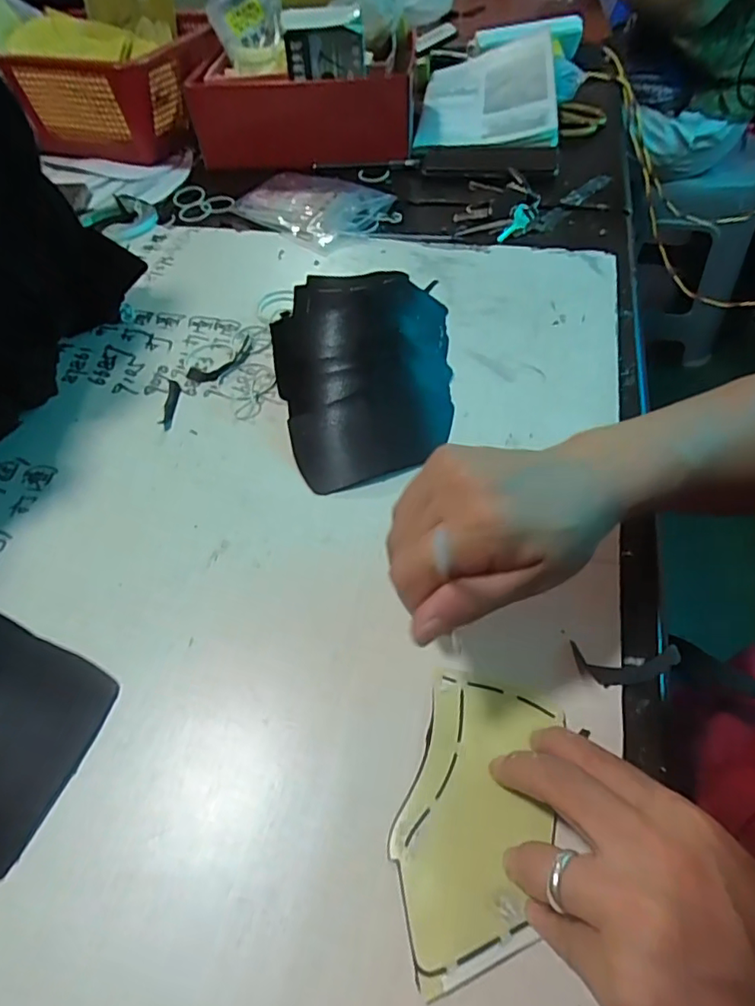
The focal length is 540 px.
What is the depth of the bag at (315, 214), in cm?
64.4
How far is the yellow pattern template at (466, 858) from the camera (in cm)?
26.3
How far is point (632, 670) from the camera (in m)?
0.303
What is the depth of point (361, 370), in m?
0.412
